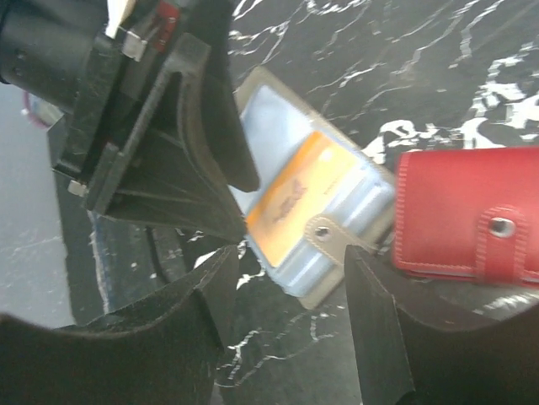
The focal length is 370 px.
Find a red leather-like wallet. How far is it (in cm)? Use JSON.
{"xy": [519, 215], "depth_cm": 16.9}
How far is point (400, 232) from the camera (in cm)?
19.9
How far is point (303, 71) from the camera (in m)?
0.295
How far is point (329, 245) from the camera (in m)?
0.218
